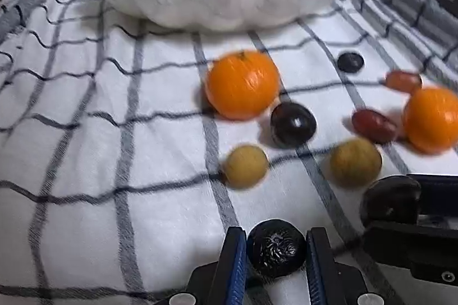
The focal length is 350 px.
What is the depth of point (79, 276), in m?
0.14
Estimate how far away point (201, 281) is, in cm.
9.3
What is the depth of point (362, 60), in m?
0.27
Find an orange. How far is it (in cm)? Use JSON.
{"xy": [243, 81], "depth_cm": 20.3}
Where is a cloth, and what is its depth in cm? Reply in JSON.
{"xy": [62, 189], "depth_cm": 16.8}
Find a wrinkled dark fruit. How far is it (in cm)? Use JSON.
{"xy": [278, 250], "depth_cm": 12.0}
